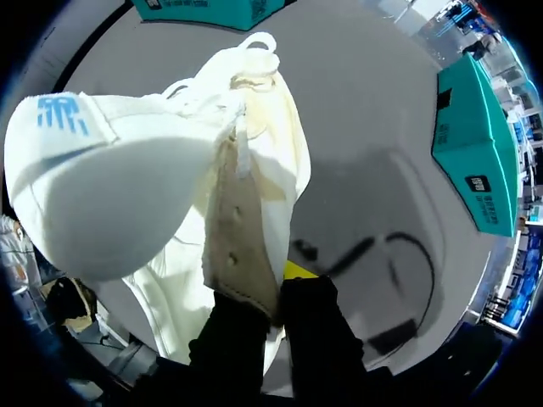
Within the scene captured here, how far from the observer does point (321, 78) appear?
0.22 metres

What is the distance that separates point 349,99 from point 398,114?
9.8 cm

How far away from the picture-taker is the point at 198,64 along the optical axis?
210 mm

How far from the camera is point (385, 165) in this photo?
0.737 ft

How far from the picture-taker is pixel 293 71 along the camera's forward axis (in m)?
0.22

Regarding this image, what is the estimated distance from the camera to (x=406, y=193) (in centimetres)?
22.7

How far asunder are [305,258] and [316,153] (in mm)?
133

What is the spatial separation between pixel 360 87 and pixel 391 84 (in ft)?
0.27

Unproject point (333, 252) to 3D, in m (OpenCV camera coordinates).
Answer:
(0.076, 0.075, 0.219)

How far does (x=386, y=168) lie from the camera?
0.737 feet

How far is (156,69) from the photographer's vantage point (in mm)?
205

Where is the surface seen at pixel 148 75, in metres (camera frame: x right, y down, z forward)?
(-0.222, -0.212, 0.204)

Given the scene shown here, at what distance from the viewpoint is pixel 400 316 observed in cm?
22.7

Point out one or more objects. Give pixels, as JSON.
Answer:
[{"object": "thin black cable", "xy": [355, 255]}]

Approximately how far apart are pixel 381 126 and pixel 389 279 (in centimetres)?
24.2
